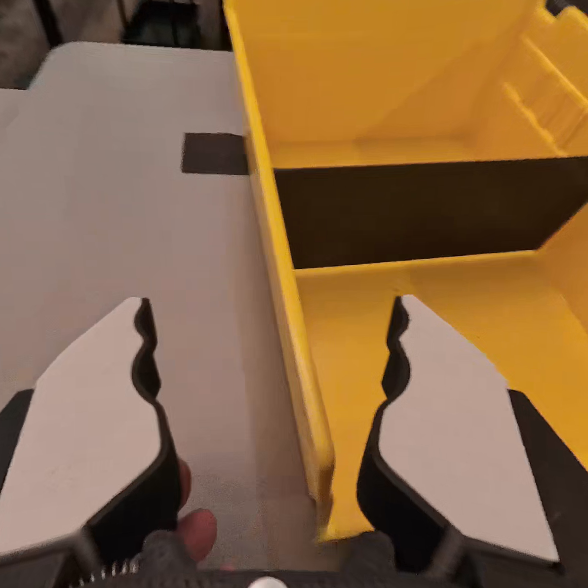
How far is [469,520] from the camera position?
6.0cm

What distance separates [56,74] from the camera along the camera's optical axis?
366 mm

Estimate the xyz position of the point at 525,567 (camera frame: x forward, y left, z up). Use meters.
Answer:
(0.055, -0.033, -0.039)

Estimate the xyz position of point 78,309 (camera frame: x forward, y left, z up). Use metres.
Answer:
(0.227, 0.127, -0.011)

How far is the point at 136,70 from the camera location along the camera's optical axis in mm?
382

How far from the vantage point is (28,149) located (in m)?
0.305

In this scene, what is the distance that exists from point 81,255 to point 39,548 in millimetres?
229

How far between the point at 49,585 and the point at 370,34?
1.063 ft

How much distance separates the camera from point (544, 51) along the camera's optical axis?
0.285m

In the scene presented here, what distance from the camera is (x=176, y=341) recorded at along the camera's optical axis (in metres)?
0.221

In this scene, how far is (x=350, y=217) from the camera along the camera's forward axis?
22.3 cm

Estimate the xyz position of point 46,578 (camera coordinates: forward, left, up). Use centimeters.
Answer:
(4.9, 3.4, -3.9)

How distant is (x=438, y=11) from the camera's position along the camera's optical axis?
281 millimetres

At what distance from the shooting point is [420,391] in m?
0.086
